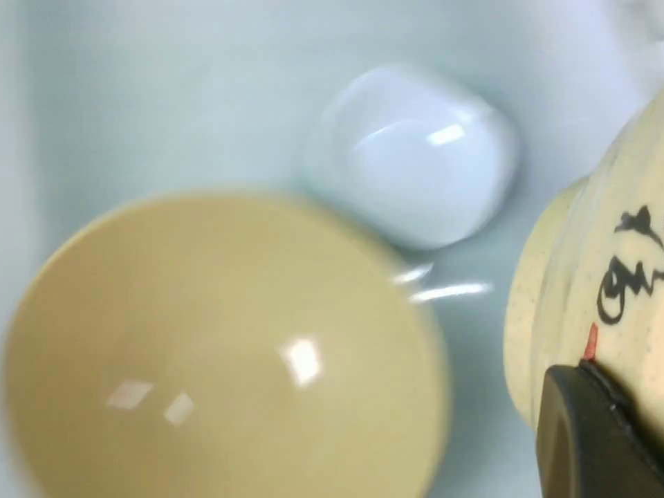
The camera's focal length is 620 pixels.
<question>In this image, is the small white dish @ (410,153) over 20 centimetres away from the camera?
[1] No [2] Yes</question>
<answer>[2]</answer>
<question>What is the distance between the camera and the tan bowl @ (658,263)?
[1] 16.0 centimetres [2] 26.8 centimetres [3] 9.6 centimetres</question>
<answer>[3]</answer>
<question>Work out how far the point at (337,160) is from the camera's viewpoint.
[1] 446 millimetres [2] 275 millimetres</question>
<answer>[1]</answer>
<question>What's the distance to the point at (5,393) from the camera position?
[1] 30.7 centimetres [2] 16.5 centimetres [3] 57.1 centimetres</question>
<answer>[1]</answer>
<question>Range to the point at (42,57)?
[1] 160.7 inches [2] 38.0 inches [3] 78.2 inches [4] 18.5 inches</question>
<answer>[4]</answer>
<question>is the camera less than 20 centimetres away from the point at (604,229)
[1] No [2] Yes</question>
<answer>[2]</answer>
